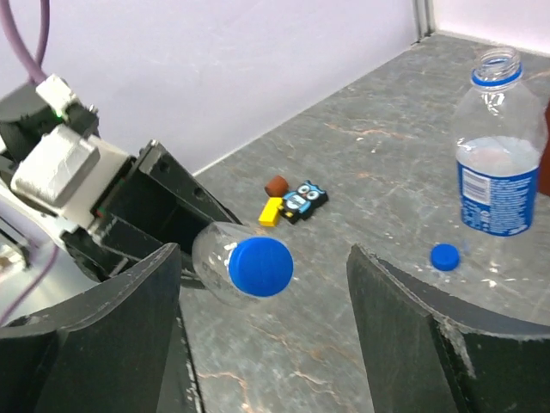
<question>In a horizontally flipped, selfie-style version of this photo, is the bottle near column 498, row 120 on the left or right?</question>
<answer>Left.</answer>
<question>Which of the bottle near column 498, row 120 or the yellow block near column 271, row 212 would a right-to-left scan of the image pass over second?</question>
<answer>The yellow block.</answer>
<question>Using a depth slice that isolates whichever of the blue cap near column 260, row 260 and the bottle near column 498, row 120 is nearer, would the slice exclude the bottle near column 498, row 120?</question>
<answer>Yes.</answer>
